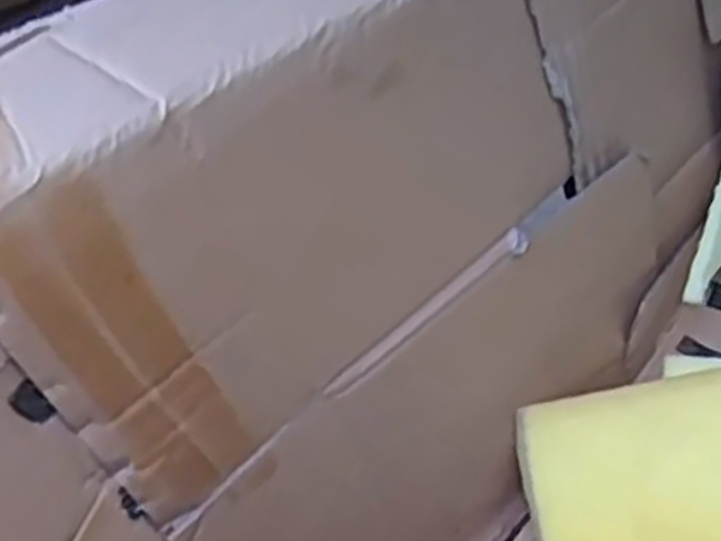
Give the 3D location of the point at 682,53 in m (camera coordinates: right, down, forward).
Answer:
(0.258, -0.173, 0.806)

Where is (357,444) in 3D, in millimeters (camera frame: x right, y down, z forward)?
(-1, 126, 739)

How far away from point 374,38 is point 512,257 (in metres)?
0.206

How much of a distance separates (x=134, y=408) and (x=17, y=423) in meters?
0.065

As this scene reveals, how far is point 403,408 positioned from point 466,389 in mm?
55

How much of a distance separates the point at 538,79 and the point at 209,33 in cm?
23.9

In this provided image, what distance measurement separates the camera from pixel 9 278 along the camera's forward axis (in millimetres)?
523

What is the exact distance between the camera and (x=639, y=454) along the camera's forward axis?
0.820 metres

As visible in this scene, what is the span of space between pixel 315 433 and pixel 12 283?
0.258m

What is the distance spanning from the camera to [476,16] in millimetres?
671

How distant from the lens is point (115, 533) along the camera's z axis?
609 mm

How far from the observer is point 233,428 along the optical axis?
647 mm

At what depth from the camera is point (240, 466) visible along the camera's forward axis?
25.86 inches

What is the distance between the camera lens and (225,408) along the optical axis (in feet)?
2.089

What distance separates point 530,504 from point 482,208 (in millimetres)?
247

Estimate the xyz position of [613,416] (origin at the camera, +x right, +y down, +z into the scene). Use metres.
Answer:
(0.206, 0.119, 0.807)

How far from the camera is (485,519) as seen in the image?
2.710 ft

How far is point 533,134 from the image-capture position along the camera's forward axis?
2.444 ft
